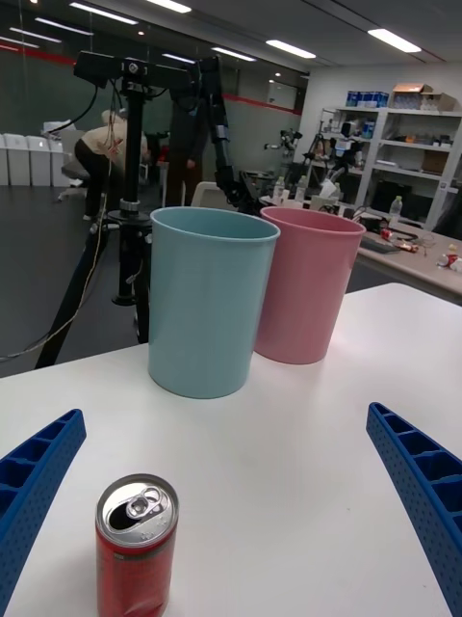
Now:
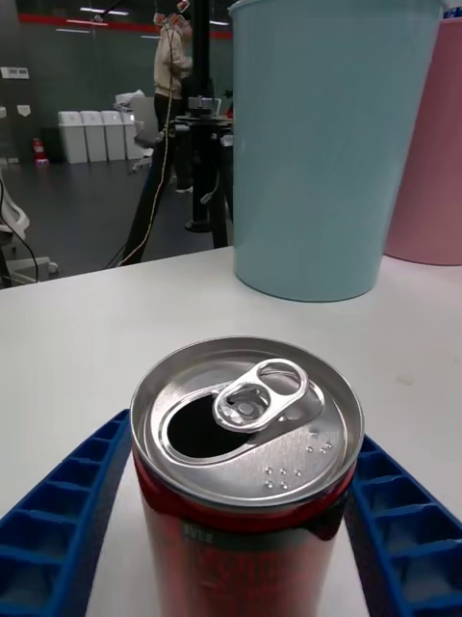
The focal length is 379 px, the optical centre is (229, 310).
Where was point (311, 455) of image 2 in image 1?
[158, 527]
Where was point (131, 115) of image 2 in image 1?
[59, 143]
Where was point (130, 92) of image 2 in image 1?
[59, 120]
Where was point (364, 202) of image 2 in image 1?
[232, 340]
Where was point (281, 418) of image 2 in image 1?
[150, 513]
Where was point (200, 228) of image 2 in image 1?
[125, 302]
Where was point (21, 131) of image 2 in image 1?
out of view
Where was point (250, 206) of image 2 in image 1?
[160, 336]
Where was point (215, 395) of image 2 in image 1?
[127, 504]
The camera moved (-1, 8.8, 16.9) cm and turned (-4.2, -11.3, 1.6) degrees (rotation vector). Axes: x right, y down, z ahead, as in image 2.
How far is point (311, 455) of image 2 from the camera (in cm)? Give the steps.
Same point in image 1: (158, 527)
Lens distortion: small
With the camera's turn undone = (158, 527) rotated by (4.2, 11.3, -1.6) degrees = (240, 489)
Disparity in x = 240 - 311 = -71 px
Pixels from centre = 240 - 229 = 11 px
Depth = (focal length * move right - pixels from centre * move ahead) / disparity = (379 * (-1) - 11 * 16.9) / (-71) = (-379 - 185.9) / (-71) = -564.9 / (-71) = 8.0 cm
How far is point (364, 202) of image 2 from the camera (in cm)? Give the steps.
Same point in image 1: (232, 340)
Lens distortion: small
With the camera's turn undone = (232, 340) rotated by (4.2, 11.3, -1.6) degrees = (308, 311)
Disparity in y = 311 - 202 = 109 px
Pixels from centre = 311 - 310 = 1 px
Depth = (focal length * move down - pixels from centre * move ahead) / disparity = (379 * 8.8 - 1 * 16.9) / 109 = (3335.2 - 16.9) / 109 = 3318.3 / 109 = 30.4 cm
